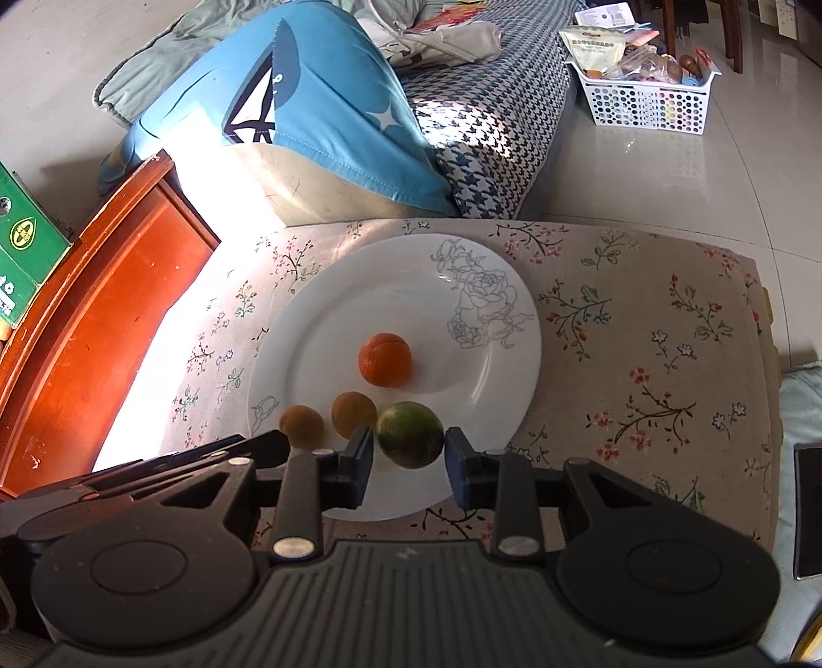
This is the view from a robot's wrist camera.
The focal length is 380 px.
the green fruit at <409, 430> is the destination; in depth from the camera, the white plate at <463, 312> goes closer
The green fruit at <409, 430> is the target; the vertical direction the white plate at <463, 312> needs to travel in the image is down.
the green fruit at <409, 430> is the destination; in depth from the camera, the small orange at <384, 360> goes closer
